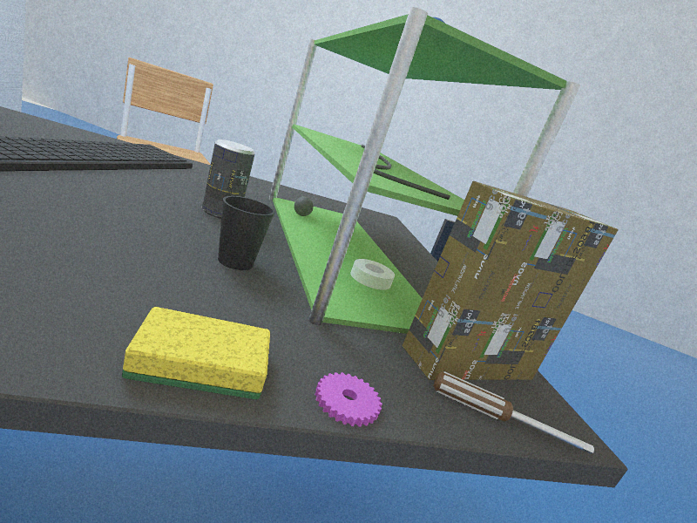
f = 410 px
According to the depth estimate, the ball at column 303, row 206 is 0.820 m from the camera.
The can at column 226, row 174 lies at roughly 0.668 m from the camera.
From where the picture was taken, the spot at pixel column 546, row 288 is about 0.449 m away.
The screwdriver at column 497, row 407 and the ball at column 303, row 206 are 0.541 m apart.
